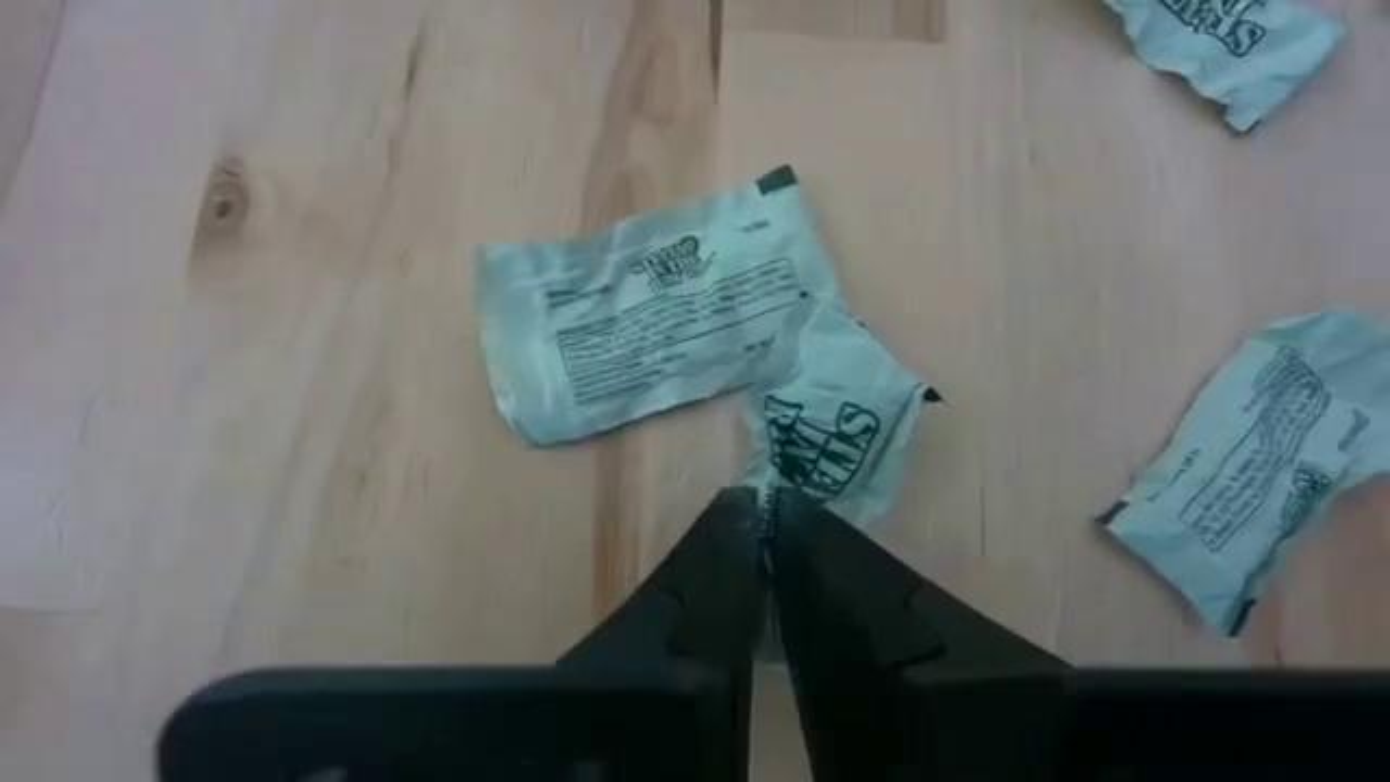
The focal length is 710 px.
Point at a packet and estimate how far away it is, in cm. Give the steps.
Location: (635, 313)
Opposite edges: (487, 355), (829, 262)
Span in the image = √((829 - 487)² + (355 - 262)²) = 354 px
Real span ≈ 5.9 cm
Distance from the camera = focal length · real span / span in the image = 710 · 5.9 / 354 = 11.8 cm
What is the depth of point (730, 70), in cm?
13.0
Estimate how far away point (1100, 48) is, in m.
0.134
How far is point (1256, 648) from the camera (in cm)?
11.1
